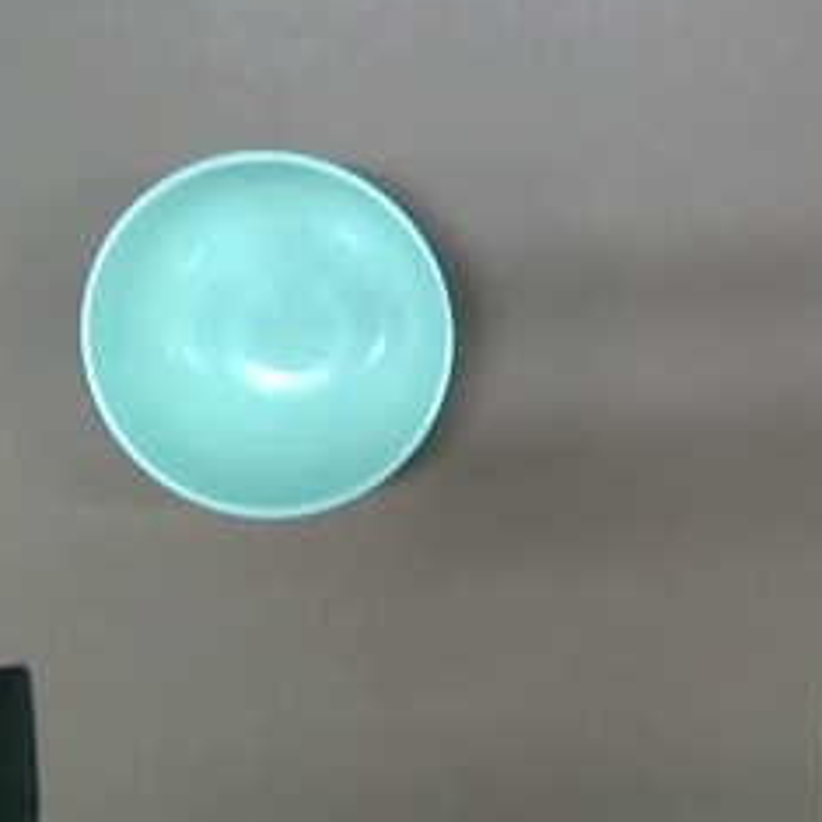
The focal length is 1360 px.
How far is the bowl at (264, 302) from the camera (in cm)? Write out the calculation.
Actual span ≈ 13.7 cm
Edge pixels: (82, 334), (452, 334)
Span in pixels = 452 - 82 = 370 px
Depth = focal length × actual span / span in pixels = 1360 × 13.7 / 370 = 50.4 cm
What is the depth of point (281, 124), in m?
0.536
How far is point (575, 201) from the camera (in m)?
0.539
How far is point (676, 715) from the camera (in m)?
0.564
